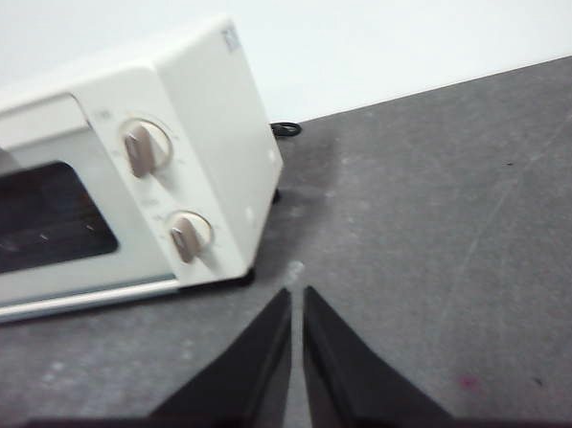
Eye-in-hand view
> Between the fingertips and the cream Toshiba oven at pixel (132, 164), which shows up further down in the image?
The fingertips
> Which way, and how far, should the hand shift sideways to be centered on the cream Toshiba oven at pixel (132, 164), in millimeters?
Left by 109 millimeters
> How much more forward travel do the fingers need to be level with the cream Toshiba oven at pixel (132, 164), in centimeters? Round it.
Approximately 17 centimeters
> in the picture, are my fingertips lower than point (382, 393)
No
